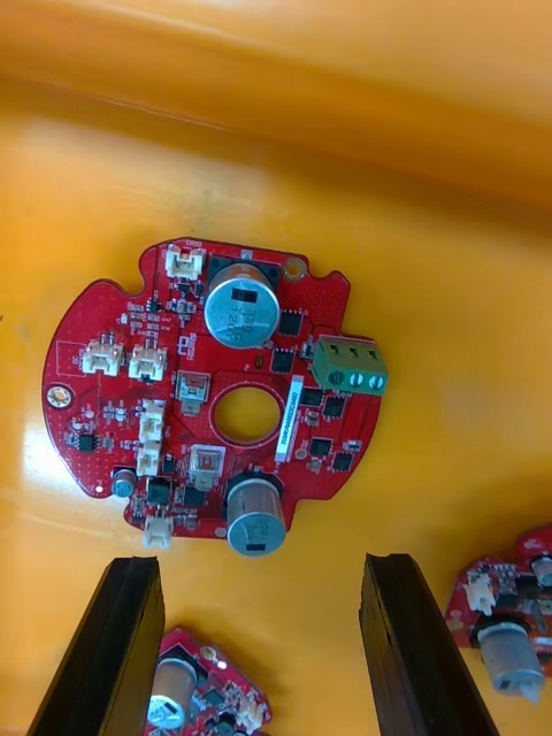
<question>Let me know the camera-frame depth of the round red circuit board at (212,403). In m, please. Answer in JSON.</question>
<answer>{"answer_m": 0.124}</answer>
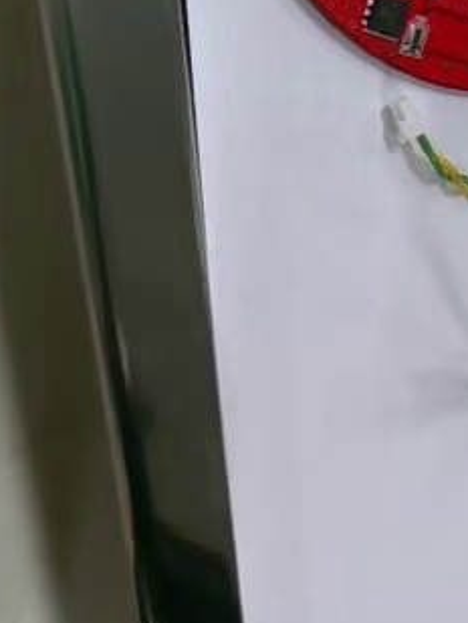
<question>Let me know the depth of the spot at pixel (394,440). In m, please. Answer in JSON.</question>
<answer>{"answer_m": 0.137}</answer>
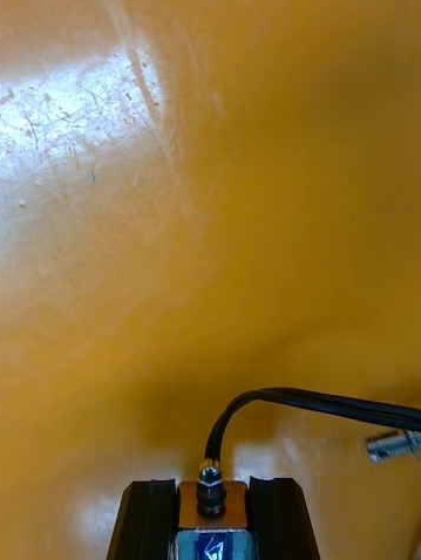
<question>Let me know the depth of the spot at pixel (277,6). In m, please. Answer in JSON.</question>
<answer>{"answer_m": 0.088}</answer>
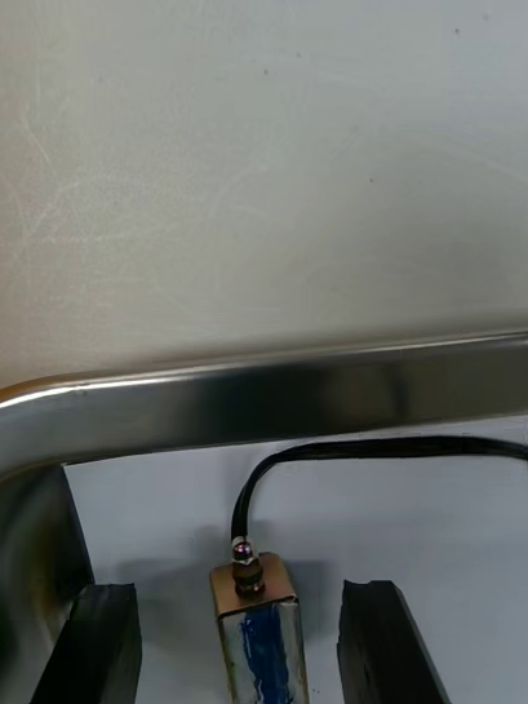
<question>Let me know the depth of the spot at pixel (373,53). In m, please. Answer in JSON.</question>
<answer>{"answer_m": 0.090}</answer>
